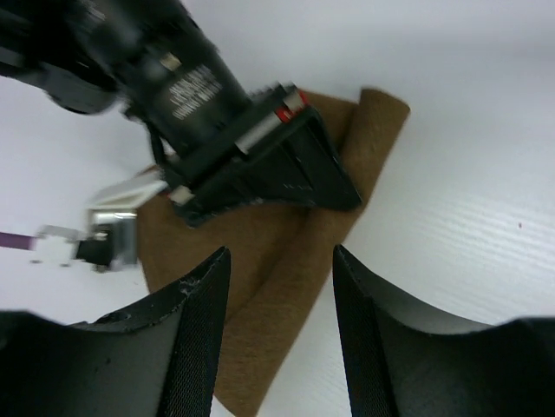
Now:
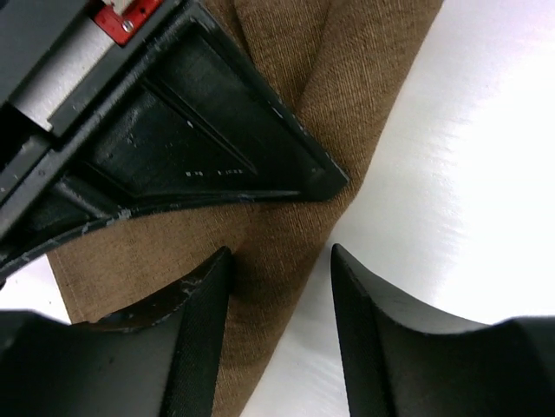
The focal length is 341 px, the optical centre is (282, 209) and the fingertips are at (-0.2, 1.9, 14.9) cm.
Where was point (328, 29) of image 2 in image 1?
[354, 123]
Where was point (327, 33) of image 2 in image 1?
[354, 125]
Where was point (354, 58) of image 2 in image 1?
[368, 138]
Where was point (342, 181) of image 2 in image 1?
[358, 201]
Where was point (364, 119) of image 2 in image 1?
[371, 168]
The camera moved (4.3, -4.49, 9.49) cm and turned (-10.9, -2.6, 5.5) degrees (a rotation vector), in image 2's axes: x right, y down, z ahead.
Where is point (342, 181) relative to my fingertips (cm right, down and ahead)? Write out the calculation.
Match in image 1: (358, 201)
Lens distortion: small
Corrected for the turn = (358, 201) rotated by (10.9, 2.6, -5.5) degrees = (372, 126)
Shift in y = 126 - 181 = -55 px
Pixels from centre = 126 - 209 = -83 px
Depth = (focal length × move down - pixels from centre × move ahead) / shift = (341 × (-4.49) - (-83) × 9.49) / (-55) = (-1531.09 - (-787.67)) / (-55) = -743.42 / (-55) = 13.5 cm
Right of the camera = (x - centre x) × depth / focal length = (342 - 282) × 13.5 / 341 = 2.4 cm
Down from the camera = (y - centre y) × depth / focal length = (181 - 209) × 13.5 / 341 = -1.1 cm
Offset = (right, down, depth) - fingertips = (2.4, -1.1, 13.5) - (-0.2, 1.9, 14.9) = (2.6, -3.0, -1.4) cm
Between the fingers? no
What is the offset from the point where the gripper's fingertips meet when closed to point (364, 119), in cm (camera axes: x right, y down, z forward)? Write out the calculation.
Match in image 1: (371, 168)
Lens distortion: small
Corrected for the turn = (371, 168) rotated by (10.9, 2.6, -5.5) degrees = (384, 89)
Shift in y = 89 - 119 = -30 px
Pixels from centre = 89 - 209 = -120 px
Depth = (focal length × move down - pixels from centre × move ahead) / shift = (341 × (-4.49) - (-120) × 9.49) / (-30) = (-1531.09 - (-1138.8)) / (-30) = -392.29 / (-30) = 13.1 cm
Right of the camera = (x - centre x) × depth / focal length = (364 - 282) × 13.1 / 341 = 3.2 cm
Down from the camera = (y - centre y) × depth / focal length = (119 - 209) × 13.1 / 341 = -3.5 cm
Offset = (right, down, depth) - fingertips = (3.2, -3.5, 13.1) - (-0.2, 1.9, 14.9) = (3.4, -5.4, -1.8) cm
Between the fingers? no
